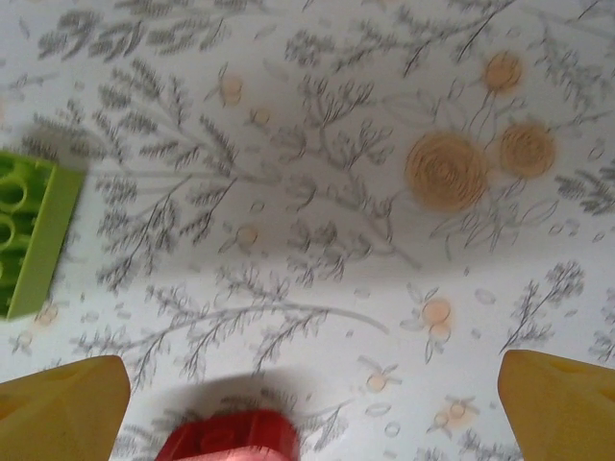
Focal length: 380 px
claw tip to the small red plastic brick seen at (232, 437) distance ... 8.2 cm.
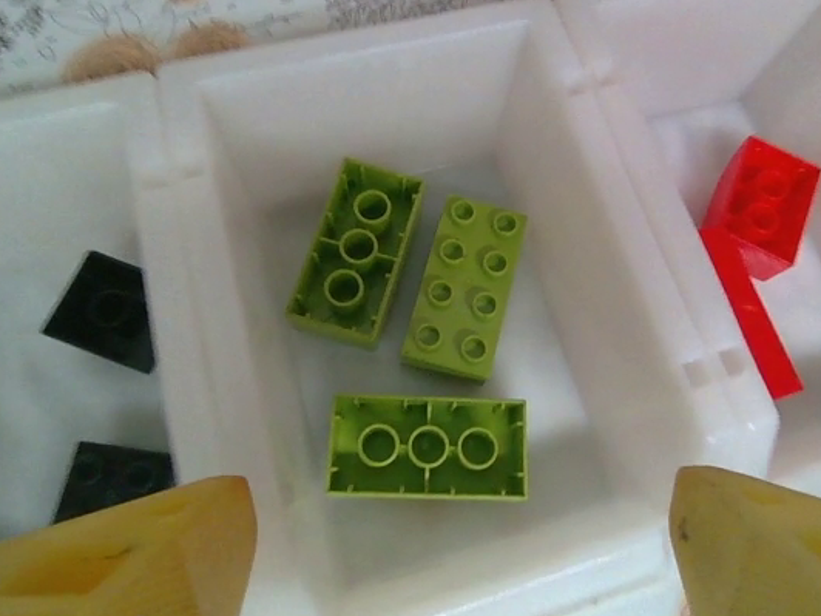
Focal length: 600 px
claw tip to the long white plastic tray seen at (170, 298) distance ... 9.5 cm.
